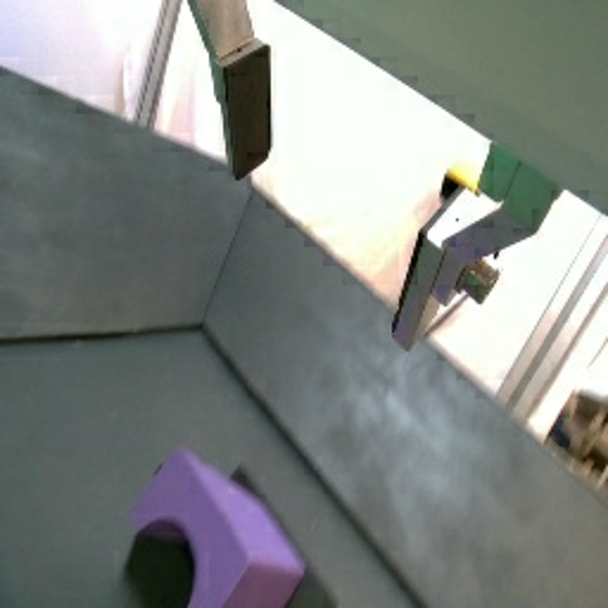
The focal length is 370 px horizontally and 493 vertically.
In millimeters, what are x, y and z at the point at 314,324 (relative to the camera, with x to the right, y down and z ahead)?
(25, 19, 526)

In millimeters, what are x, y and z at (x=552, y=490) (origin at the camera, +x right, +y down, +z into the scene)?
(282, 153, 408)

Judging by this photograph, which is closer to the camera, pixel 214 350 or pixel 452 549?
pixel 452 549

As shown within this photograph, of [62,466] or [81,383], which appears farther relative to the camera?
[81,383]

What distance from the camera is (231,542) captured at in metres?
0.171

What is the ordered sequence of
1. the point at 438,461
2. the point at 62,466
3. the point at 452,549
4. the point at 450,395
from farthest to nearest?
the point at 450,395
the point at 438,461
the point at 452,549
the point at 62,466

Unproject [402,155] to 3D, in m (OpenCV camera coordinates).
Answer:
(0.174, -0.187, 0.612)

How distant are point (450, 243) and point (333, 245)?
0.570 metres

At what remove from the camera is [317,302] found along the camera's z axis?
1.776 ft

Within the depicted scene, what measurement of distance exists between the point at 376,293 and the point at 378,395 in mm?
123

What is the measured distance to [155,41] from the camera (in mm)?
907

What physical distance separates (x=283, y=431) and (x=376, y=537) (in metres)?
0.140

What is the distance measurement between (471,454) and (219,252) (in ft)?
1.335

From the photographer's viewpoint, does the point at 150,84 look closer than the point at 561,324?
No

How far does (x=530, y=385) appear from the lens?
0.484 m

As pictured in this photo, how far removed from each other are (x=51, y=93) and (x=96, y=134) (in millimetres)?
51

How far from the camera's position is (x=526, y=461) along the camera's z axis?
0.422m

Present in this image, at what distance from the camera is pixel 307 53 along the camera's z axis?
698mm

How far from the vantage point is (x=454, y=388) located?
46.8 centimetres

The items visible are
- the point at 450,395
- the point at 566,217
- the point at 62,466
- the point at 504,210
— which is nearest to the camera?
the point at 504,210

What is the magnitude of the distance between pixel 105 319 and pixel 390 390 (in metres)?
0.349

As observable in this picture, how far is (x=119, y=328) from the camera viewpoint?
0.438 metres

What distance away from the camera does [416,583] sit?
1.241 feet
